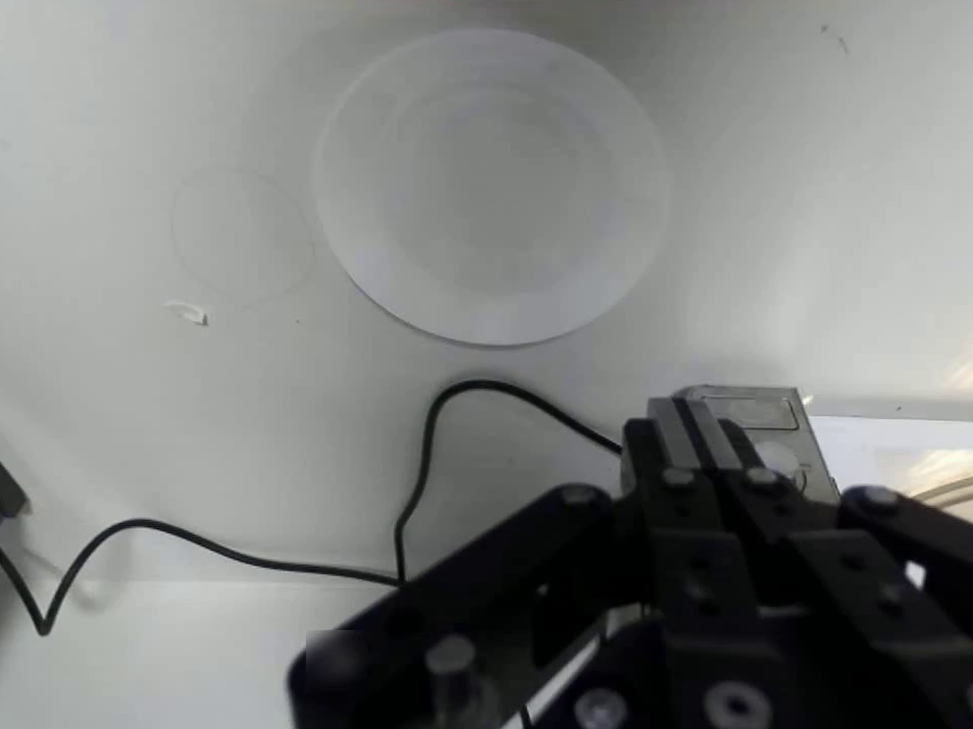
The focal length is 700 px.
Width-wise, the white round plate seen at (491, 179) comes in at 19.0 cm.
